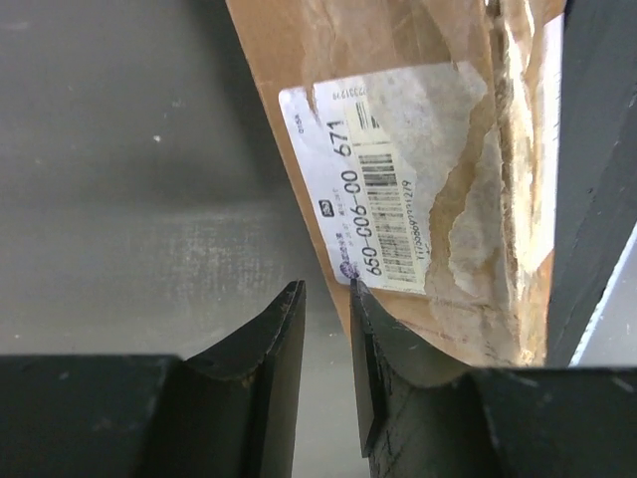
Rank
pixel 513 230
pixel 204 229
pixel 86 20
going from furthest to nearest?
pixel 204 229, pixel 86 20, pixel 513 230

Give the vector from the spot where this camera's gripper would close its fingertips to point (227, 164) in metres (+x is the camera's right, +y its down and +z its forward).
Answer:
(-0.043, -0.052, 0.021)

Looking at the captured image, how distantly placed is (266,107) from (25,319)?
0.475ft

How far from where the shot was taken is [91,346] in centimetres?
18.4

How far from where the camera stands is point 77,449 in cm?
3.0

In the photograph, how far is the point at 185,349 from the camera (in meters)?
0.202

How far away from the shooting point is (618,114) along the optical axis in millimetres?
227

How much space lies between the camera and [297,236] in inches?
7.73

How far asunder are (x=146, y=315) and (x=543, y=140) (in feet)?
0.588

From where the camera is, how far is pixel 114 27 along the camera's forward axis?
137 mm

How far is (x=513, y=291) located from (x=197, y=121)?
0.133 meters

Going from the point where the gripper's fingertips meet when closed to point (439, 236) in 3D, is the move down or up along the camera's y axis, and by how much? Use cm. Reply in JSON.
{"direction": "up", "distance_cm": 2.0}

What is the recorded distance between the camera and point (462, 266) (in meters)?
0.120

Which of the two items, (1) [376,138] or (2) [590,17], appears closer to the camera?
(1) [376,138]

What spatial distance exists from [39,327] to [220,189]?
10.2 centimetres

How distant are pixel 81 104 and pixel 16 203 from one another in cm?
4.7

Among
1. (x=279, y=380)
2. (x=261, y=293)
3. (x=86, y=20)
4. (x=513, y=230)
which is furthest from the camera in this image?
(x=261, y=293)

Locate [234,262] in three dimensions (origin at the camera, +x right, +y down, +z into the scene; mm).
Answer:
(-44, 11, 191)

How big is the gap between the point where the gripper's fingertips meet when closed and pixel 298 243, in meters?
0.054

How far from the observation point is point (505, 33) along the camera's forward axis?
0.266ft

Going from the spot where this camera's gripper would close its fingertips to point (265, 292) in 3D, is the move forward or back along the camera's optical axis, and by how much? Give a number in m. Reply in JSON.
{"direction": "forward", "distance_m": 0.055}

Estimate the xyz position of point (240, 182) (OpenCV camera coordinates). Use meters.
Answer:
(-0.037, -0.026, 0.175)

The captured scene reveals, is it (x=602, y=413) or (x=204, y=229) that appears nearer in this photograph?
(x=602, y=413)

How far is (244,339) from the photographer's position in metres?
0.088

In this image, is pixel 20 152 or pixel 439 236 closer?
pixel 439 236

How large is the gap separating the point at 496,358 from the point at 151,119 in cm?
15.9

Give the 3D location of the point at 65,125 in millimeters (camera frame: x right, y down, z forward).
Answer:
(-97, -43, 144)
